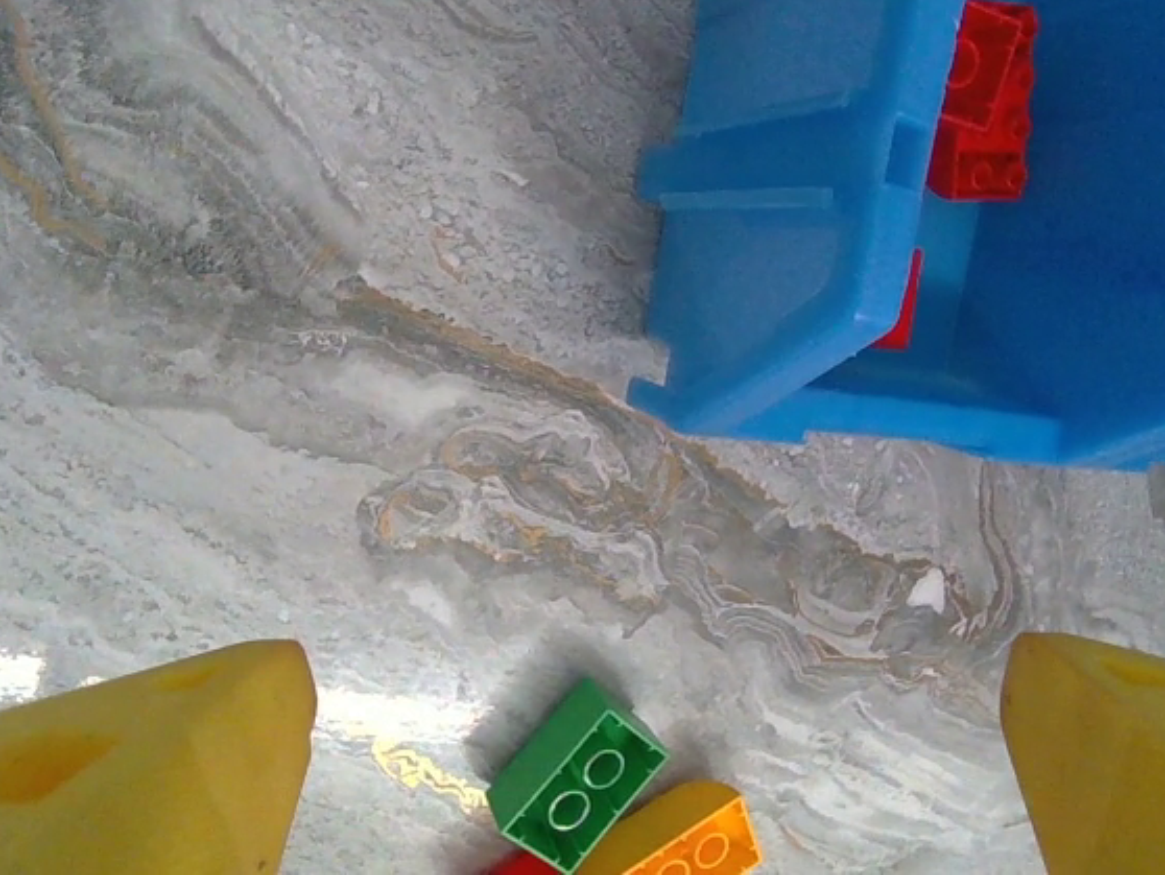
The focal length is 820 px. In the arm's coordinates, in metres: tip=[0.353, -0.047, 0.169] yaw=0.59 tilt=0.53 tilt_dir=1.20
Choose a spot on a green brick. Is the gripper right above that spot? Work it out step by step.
Green brick: pixel (575, 777)
Going straight down, the gripper lands at: (417, 425)
Error right in the image ≈ 0.041 m
Error up in the image ≈ -0.115 m
Image right, in the arm's axes = (cos(yaw), sin(yaw)) = (cos(0.59), sin(0.59)) = (0.831, 0.556)
Image up, in the arm's axes = (-sin(yaw), cos(yaw)) = (-0.556, 0.831)
Move = error right * image right + error up * image up = 0.041 * (0.831, 0.556) + (-0.115) * (-0.556, 0.831) = (0.098, -0.073) m
New position = tip + move = (0.353, -0.047) + (0.098, -0.073) = (0.451, -0.120) m
Distance to move = sqrt(0.098^2 + (-0.073)^2) = 0.122 m
Lined up (within 0.02 m)? 0.122 >= 0.02, so no
